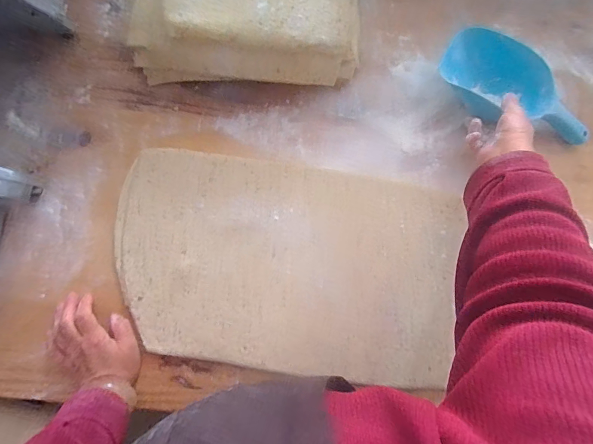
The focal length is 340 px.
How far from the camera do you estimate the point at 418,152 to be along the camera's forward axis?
550 millimetres

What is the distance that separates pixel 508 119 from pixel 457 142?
10.0 centimetres

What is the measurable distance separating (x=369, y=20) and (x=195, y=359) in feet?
2.10

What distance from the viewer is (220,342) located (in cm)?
53.2

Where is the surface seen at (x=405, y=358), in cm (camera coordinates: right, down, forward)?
(16.4, 20.1, 51.2)

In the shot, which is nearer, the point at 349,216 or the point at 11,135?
the point at 349,216

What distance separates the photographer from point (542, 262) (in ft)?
0.97

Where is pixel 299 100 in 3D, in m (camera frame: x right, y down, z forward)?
(0.007, -0.214, 0.590)

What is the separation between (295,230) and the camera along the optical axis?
1.793 ft

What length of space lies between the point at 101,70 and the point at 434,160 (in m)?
0.60

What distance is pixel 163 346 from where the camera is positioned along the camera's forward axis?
53.4 cm

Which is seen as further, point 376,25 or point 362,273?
point 376,25

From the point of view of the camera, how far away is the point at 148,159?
0.58 metres

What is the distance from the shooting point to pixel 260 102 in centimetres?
59.3

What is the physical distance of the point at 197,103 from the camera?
23.55 inches

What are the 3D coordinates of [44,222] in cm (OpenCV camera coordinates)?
(-39.7, -0.1, 57.6)

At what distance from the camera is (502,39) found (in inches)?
19.89

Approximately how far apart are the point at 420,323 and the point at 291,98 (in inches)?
16.70

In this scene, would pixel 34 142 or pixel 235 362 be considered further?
pixel 34 142

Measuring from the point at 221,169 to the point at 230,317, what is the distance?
0.23 m

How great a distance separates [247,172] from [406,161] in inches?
10.21
